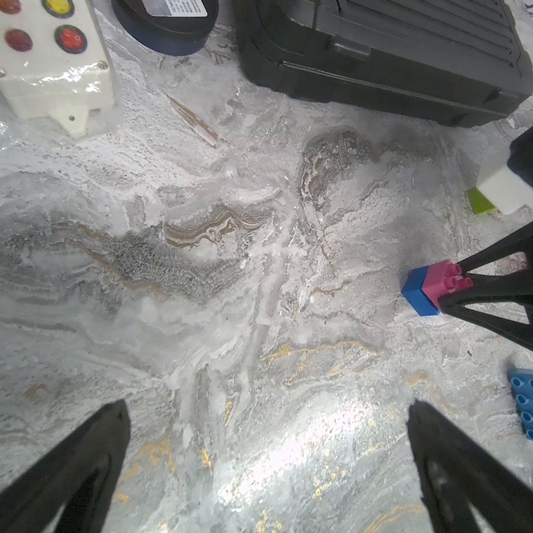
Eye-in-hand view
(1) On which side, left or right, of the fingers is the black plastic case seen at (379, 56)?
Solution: right
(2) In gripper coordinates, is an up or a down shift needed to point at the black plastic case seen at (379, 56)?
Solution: up
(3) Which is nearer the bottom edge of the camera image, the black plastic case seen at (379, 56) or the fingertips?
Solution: the fingertips
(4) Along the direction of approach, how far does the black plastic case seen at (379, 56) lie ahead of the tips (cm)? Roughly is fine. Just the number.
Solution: 22
